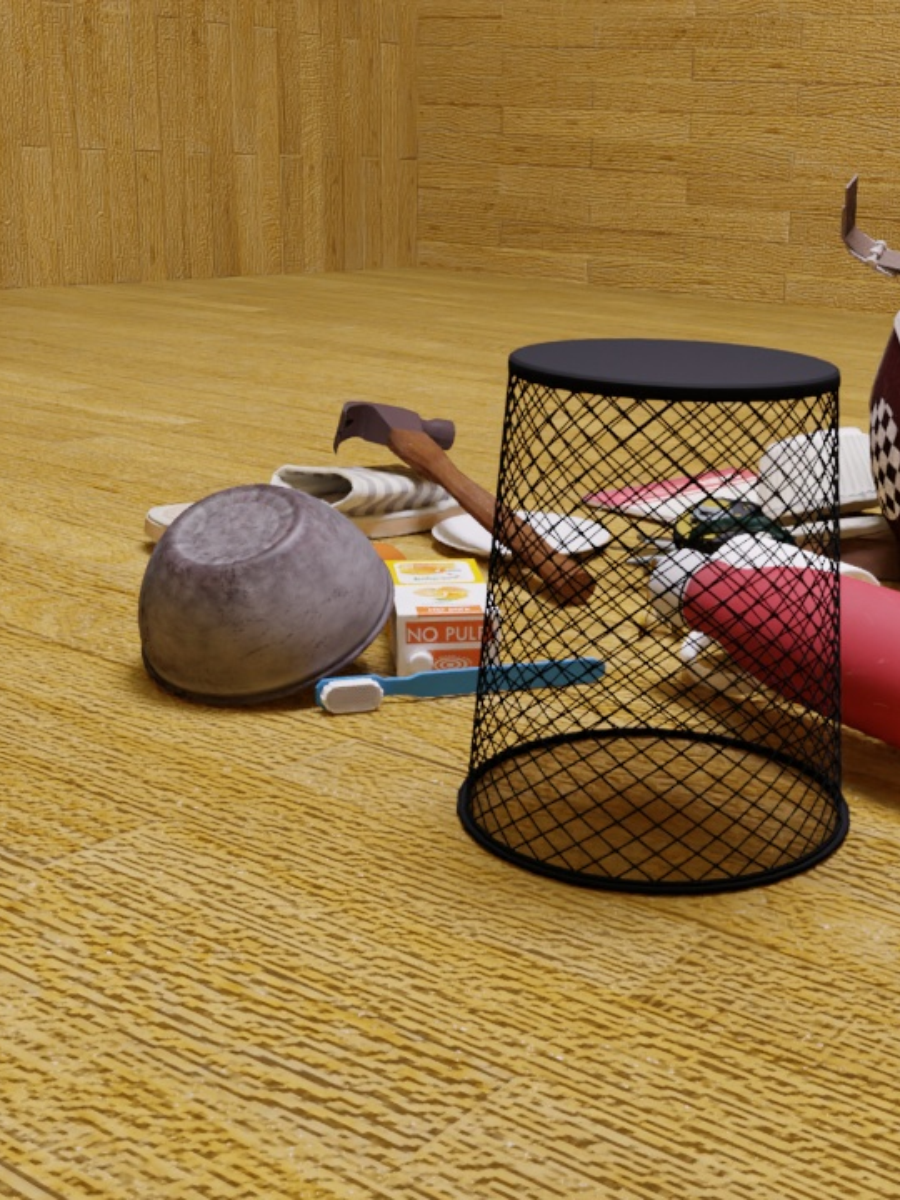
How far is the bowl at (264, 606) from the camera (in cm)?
84.9
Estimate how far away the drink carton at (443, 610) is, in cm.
92.1
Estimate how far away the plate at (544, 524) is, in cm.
117.4
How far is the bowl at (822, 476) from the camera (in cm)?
123.2
